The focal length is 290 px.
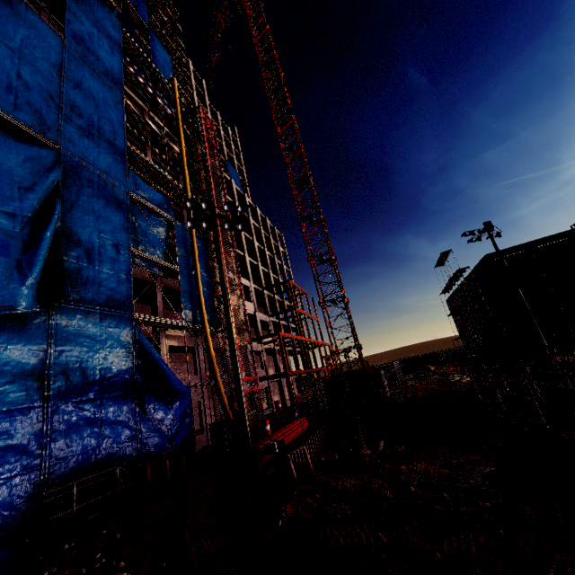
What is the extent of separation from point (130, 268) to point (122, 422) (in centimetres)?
795

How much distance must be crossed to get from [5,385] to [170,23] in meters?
58.7

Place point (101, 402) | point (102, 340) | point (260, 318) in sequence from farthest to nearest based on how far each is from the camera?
point (260, 318), point (102, 340), point (101, 402)

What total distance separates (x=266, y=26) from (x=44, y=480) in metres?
54.6

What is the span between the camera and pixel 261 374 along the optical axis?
3175cm

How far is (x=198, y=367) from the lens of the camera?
22.0 m

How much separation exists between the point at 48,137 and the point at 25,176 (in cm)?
313

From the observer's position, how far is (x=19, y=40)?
45.4 ft

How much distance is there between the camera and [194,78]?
53938 mm

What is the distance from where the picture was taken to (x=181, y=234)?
857 inches

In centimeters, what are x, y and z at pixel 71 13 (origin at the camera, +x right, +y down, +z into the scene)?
(-1336, -1692, 1778)

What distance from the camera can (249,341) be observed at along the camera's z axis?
24578mm

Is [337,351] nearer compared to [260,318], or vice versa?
[337,351]

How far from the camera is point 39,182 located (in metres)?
12.4

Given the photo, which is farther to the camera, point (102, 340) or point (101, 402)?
point (102, 340)

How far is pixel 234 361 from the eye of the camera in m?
11.7

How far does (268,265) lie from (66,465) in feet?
119

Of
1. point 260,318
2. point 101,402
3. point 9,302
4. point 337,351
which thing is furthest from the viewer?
point 260,318

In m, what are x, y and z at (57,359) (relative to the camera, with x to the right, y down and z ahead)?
(-8.99, 2.82, 11.21)

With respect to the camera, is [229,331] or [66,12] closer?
[229,331]

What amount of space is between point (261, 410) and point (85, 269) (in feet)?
52.9

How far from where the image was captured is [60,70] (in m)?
15.7

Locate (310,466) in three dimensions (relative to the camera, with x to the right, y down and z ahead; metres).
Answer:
(0.73, 5.68, 9.11)
